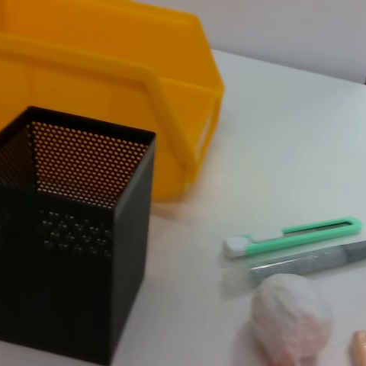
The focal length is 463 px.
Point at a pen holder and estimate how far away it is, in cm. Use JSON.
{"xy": [63, 252], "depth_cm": 20.9}
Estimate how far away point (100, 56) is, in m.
0.296
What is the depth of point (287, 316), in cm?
25.0
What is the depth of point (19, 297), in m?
0.228
